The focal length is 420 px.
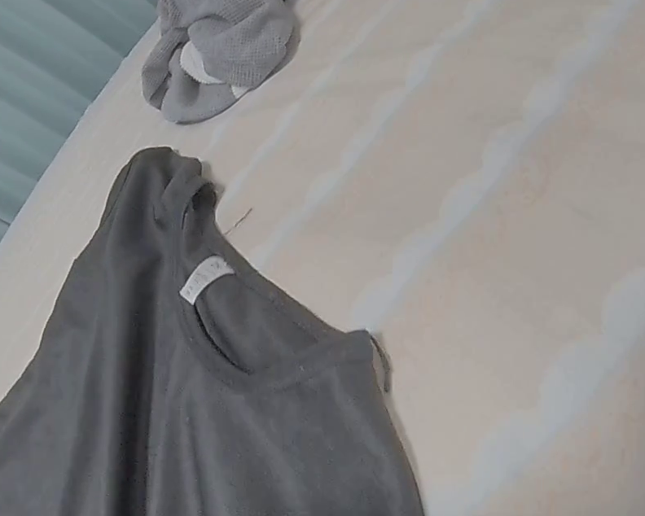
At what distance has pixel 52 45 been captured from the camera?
46.97 inches

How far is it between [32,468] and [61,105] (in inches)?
56.54

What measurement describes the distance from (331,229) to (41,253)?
22.22 inches

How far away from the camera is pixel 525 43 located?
19.6 centimetres

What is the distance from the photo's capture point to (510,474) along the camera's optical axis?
112mm

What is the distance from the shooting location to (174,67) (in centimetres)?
41.4

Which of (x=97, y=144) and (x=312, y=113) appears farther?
(x=97, y=144)

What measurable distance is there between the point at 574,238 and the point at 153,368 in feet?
0.70

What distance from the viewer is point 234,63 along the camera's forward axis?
334 millimetres

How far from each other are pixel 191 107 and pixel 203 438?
312 mm

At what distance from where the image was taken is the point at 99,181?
0.53 metres

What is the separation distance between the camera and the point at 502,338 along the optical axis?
0.14 m

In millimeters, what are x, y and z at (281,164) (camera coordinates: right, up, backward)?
(-24, 57, -264)

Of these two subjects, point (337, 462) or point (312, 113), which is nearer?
point (337, 462)

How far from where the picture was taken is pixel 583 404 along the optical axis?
112 millimetres

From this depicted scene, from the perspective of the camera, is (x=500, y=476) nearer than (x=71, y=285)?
Yes

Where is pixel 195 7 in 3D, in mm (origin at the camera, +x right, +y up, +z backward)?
(-97, 226, -346)

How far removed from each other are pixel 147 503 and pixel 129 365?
8.5cm

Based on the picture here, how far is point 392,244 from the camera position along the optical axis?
7.20 inches

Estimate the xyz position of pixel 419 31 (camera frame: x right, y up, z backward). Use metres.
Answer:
(0.062, 0.135, -0.252)

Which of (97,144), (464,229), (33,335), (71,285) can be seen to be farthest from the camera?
(97,144)

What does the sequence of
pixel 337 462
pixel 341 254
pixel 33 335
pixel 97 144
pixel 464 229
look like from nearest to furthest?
pixel 337 462 < pixel 464 229 < pixel 341 254 < pixel 33 335 < pixel 97 144

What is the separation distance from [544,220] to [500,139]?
0.05 metres
